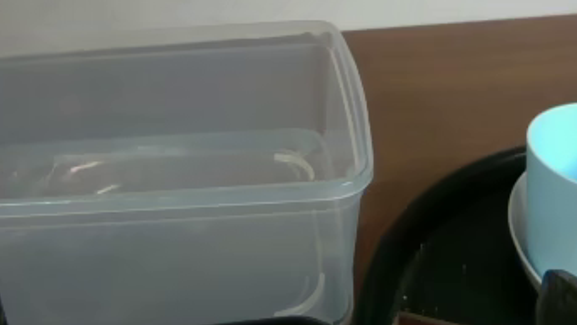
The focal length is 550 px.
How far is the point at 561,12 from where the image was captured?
0.620 metres

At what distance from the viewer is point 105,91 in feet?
1.311

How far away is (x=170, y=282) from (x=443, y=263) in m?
0.157

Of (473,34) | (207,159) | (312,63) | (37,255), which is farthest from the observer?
(473,34)

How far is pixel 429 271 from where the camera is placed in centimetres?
32.1

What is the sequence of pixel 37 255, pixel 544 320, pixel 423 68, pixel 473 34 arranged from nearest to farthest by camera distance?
pixel 544 320 → pixel 37 255 → pixel 423 68 → pixel 473 34

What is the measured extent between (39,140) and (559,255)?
1.207ft

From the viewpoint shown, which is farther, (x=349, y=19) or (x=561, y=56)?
(x=349, y=19)

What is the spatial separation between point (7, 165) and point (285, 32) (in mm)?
241

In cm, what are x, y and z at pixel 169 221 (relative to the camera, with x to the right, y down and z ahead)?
(-5.0, 2.4, 23.0)

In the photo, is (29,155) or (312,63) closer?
(312,63)

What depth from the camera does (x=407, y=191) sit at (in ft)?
1.257

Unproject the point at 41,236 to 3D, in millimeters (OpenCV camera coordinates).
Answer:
(-108, 32, 239)

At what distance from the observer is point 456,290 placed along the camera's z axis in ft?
1.014

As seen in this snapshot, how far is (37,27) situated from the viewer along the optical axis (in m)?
0.592

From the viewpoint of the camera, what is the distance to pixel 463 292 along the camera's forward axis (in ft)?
1.010

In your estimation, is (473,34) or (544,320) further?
(473,34)

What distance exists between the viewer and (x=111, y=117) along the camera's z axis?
415 millimetres

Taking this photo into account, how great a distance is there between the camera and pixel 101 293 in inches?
10.68

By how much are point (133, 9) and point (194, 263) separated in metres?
0.415

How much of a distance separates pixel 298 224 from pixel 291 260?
0.085 feet

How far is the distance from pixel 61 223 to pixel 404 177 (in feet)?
0.799

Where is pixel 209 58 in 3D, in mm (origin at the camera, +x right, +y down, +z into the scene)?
(-56, -74, 380)
